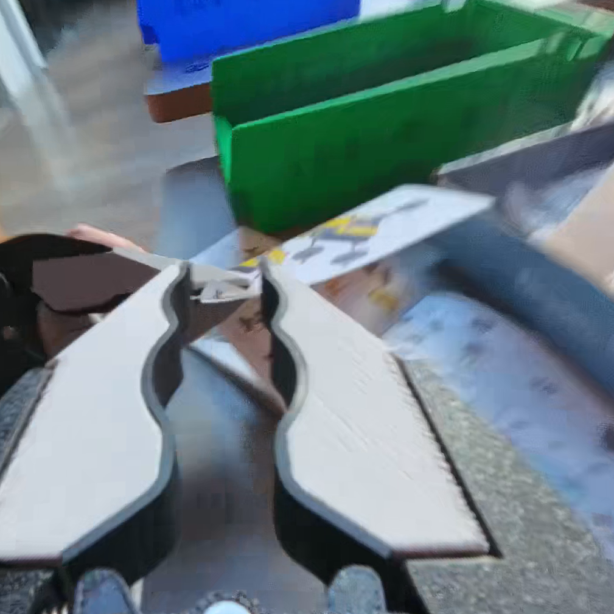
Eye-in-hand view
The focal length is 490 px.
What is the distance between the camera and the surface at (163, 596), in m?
Roughly 0.216m
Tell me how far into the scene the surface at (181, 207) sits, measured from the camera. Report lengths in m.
Roughly 0.496m
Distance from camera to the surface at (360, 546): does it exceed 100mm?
Nope
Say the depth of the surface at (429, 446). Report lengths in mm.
Roughly 82mm
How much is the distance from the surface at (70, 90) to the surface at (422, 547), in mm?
Roughly 4535mm
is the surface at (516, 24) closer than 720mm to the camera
Yep
